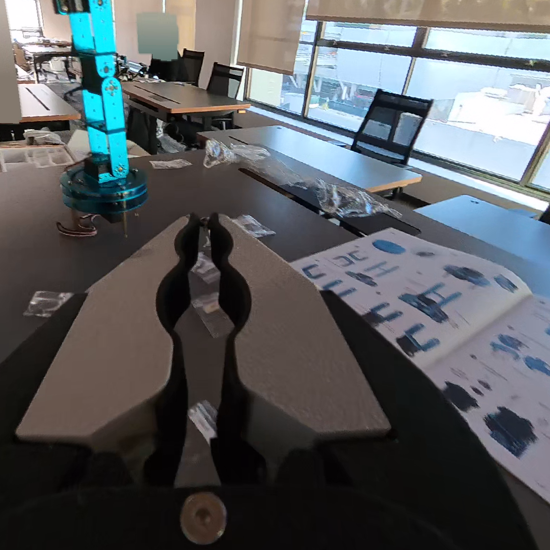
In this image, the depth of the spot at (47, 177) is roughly 65.3 centimeters.
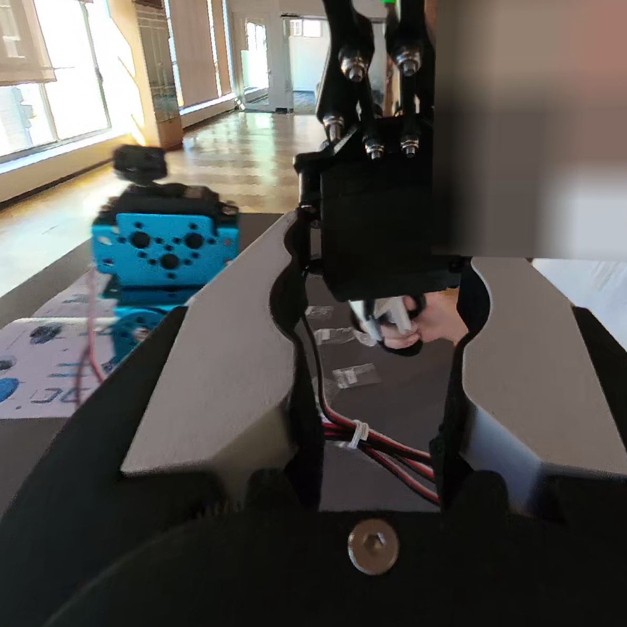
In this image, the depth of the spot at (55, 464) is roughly 7.5 centimeters.
